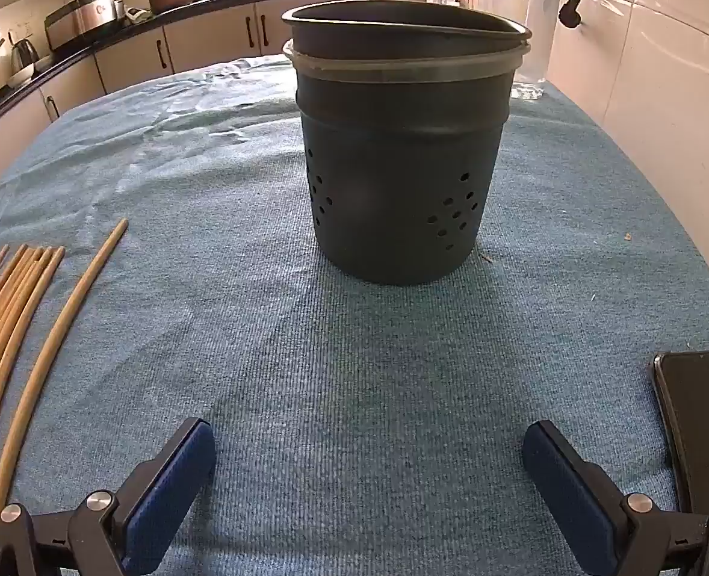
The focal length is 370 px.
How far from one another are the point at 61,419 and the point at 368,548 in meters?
0.13

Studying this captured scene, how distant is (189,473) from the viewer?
0.09 meters

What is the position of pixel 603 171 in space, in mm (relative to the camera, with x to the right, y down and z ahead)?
(177, -88, 213)

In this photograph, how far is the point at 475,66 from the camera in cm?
8.1

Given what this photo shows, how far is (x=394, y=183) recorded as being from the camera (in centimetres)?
11.2

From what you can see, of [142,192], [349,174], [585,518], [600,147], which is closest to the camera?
[585,518]

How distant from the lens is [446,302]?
14.2 centimetres

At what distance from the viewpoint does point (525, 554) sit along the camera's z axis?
0.260 feet

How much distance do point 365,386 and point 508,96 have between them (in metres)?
0.11

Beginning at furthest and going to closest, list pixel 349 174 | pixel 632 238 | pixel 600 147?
pixel 600 147, pixel 632 238, pixel 349 174

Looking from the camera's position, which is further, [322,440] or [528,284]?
[528,284]

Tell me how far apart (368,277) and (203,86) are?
343 millimetres

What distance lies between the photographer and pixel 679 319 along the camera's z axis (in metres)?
0.13

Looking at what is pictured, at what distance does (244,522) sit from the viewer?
0.09 m

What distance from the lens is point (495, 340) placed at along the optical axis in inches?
5.09

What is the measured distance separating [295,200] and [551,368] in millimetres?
144

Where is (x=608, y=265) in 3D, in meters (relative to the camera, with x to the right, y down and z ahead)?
(0.127, -0.014, 0.154)

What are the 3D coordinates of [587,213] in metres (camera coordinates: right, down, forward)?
(0.133, -0.045, 0.180)

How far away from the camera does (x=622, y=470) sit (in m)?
0.09

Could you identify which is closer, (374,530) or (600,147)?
(374,530)

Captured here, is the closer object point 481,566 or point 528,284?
point 481,566

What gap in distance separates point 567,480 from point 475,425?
0.128ft

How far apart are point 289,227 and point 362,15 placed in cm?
10.4
